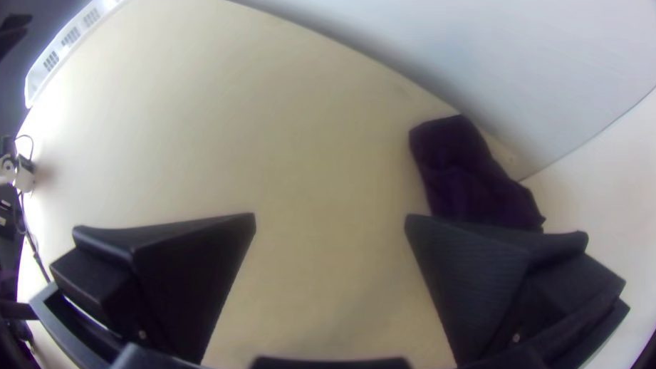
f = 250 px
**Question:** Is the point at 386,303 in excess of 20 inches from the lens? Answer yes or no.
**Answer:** no

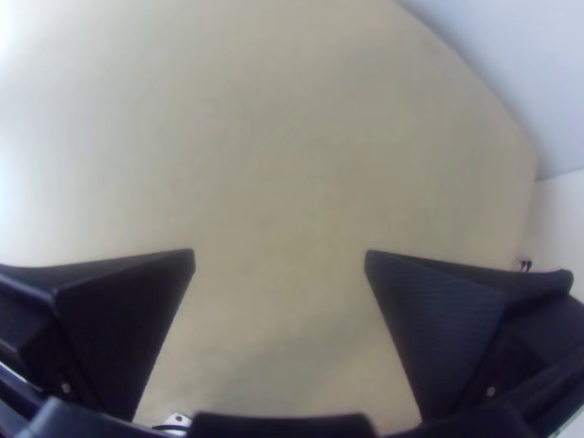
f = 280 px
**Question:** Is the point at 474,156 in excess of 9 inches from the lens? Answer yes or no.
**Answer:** yes

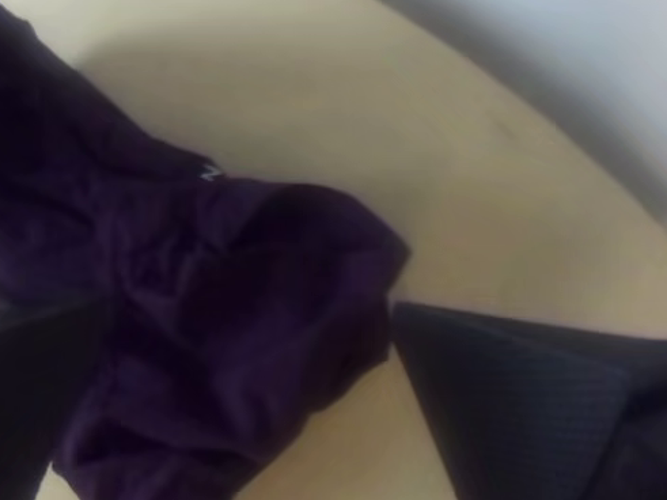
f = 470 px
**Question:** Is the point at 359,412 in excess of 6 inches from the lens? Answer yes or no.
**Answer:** yes

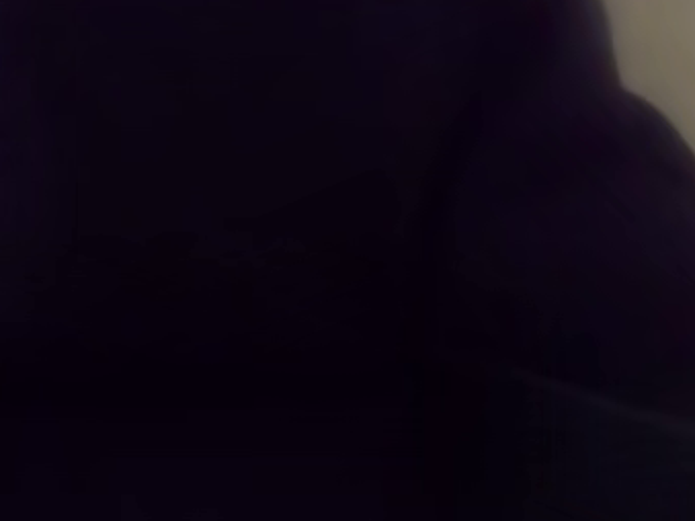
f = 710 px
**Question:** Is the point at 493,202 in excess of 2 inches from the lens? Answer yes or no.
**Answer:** yes

